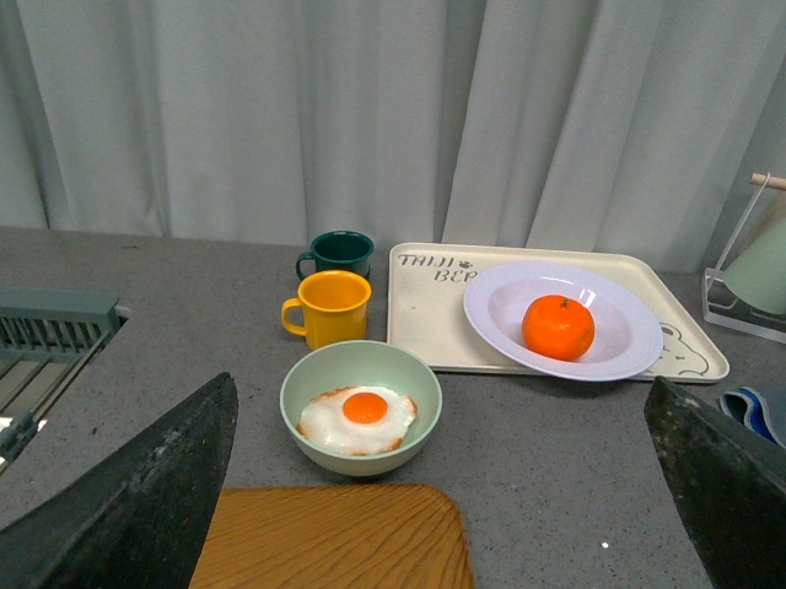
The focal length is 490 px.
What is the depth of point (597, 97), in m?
0.592
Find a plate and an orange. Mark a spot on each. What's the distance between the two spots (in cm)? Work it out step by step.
Plate: at (626, 346), depth ≈ 55.1 cm
Orange: at (558, 325), depth ≈ 51.1 cm
Gap in the image plane ≈ 9.6 cm
Depth gap = 55.1 - 51.1 = 4.0 cm
Straight-line distance = √(gap in the image plane² + depth gap²) = √(9.6² + 4.0²) = 10.4 cm
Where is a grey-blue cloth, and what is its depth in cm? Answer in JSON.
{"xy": [759, 410], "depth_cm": 46.8}
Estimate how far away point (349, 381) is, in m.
0.466
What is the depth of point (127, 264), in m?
0.677
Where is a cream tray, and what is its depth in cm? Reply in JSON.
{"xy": [430, 325], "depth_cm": 58.7}
